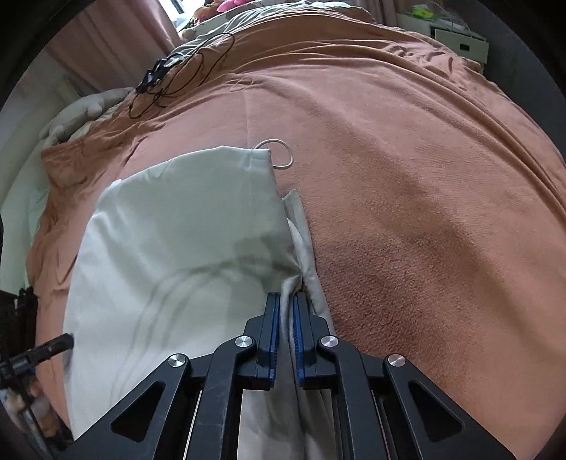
depth from camera for the bed at (425, 177)
Report lengths in inches. Round it. -> 5in
Measure the garment at (177, 241) to the spot at (312, 306), straight line. Report lengths in inches. Round it. -> 4in
Let me check the distance from the spot at (168, 85) to the spot at (193, 239). Report lengths in inches. Round it. -> 24in
Tell me the distance from the viewpoint to the spot at (435, 236). Report lengths in inches. Round it. -> 5in
